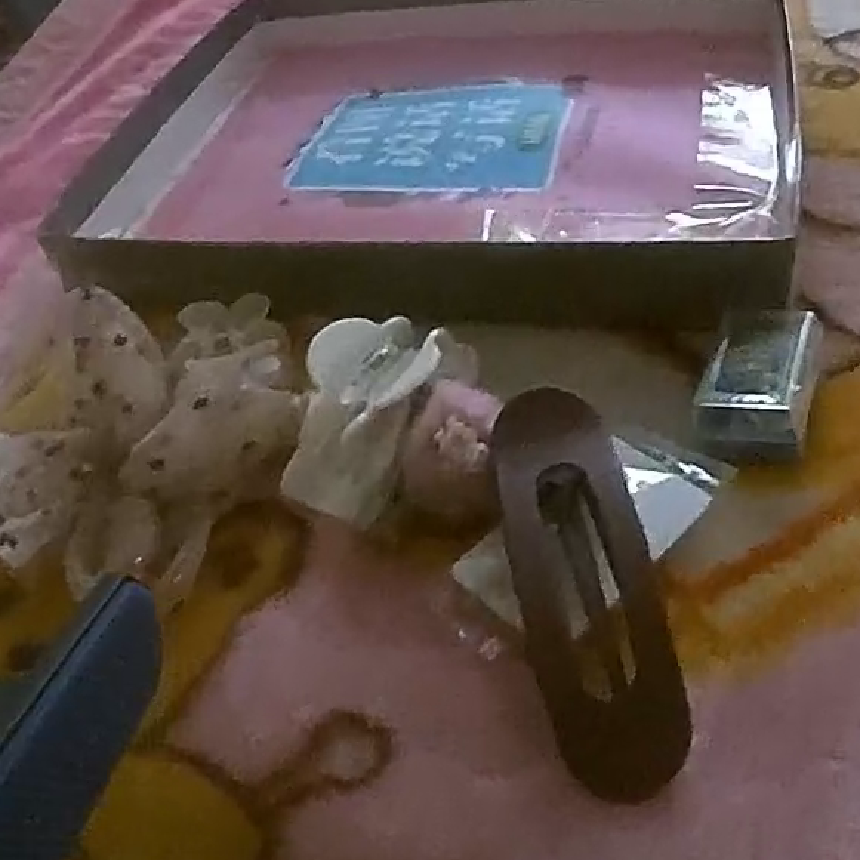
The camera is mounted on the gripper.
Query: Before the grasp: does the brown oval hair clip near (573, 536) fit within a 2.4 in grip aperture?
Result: Yes.
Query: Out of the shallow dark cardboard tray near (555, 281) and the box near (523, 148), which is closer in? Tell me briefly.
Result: The shallow dark cardboard tray is nearer.
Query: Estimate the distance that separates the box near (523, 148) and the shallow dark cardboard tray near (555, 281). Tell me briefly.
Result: About 4.4 in, straight-line.
